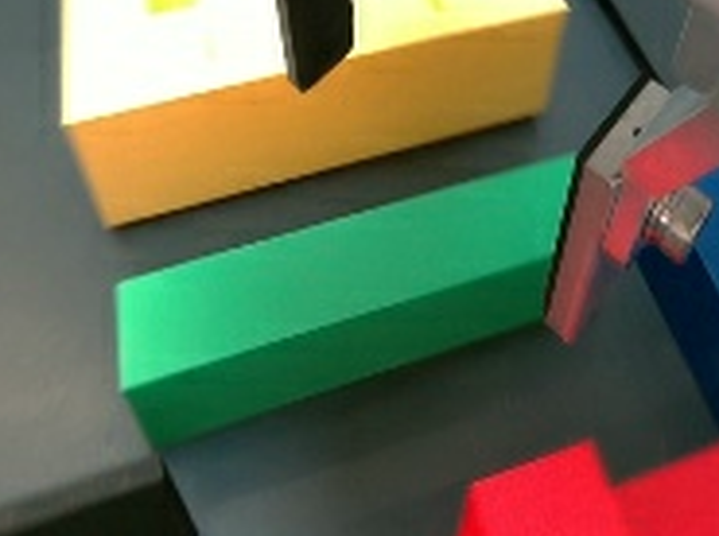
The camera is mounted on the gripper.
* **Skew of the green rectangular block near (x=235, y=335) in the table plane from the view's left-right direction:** 15 deg
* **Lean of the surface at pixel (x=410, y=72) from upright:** 1 deg
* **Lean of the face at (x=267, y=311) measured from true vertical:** 90 deg
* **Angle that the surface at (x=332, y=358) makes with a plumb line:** 0 deg
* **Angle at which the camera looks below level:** 52 deg
